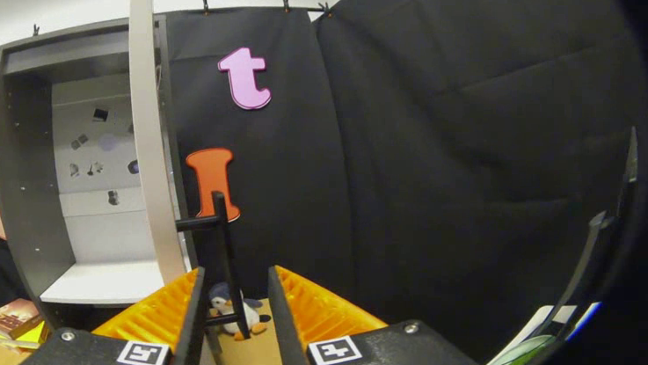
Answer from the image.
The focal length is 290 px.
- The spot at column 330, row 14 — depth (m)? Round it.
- Around 1.06 metres.
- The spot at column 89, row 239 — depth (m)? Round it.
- Around 0.57 metres.
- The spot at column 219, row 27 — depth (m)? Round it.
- Around 0.89 metres.
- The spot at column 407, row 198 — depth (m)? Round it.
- Around 0.98 metres.
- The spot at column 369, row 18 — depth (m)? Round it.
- Around 0.91 metres.
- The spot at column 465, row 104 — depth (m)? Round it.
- Around 0.74 metres.
